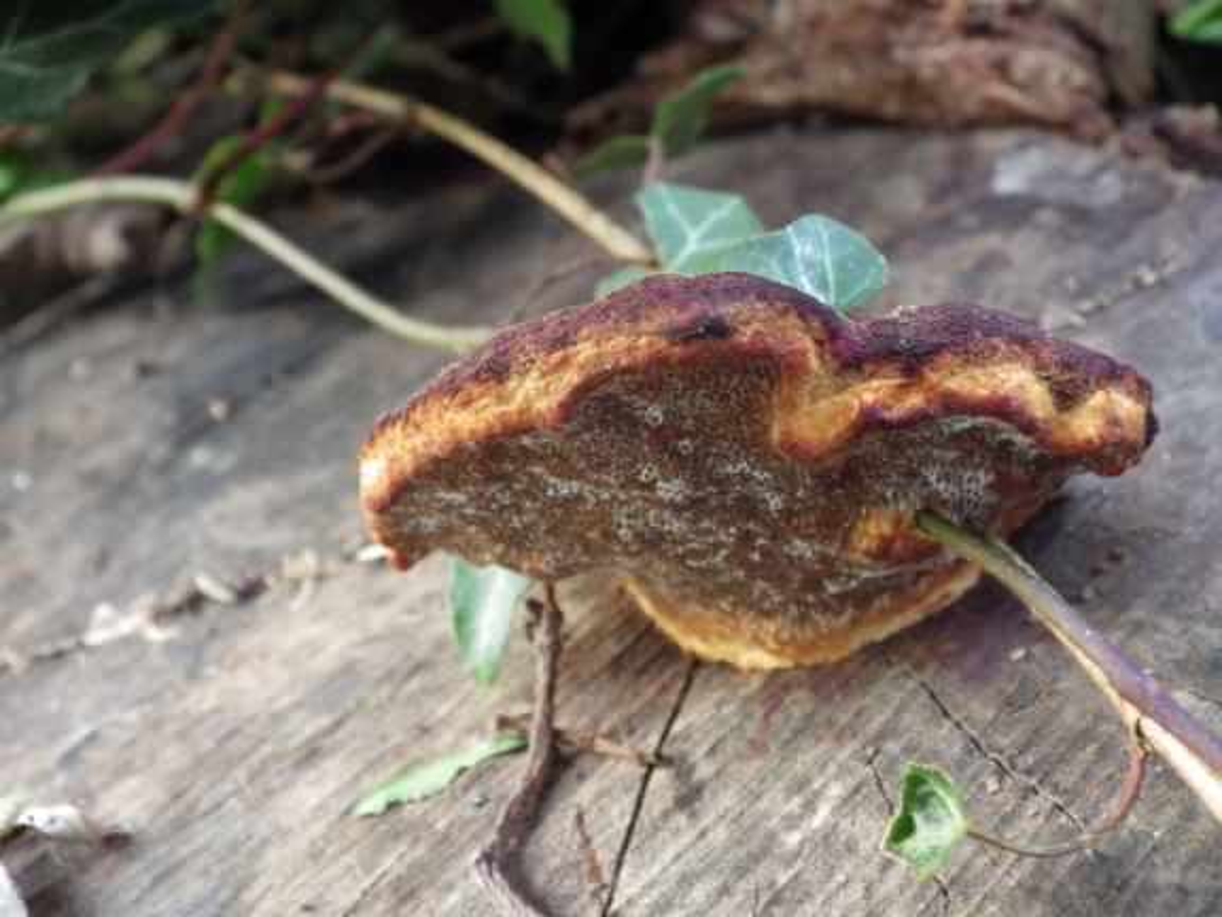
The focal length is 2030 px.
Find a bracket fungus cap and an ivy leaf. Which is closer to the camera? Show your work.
Bracket fungus cap: at (749, 453), depth ≈ 27.2 cm
Ivy leaf: at (813, 260), depth ≈ 30.7 cm
Depths: 27.2 < 30.7
Closer: bracket fungus cap
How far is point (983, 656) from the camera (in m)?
0.308
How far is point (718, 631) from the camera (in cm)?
32.1
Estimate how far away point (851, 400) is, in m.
0.261
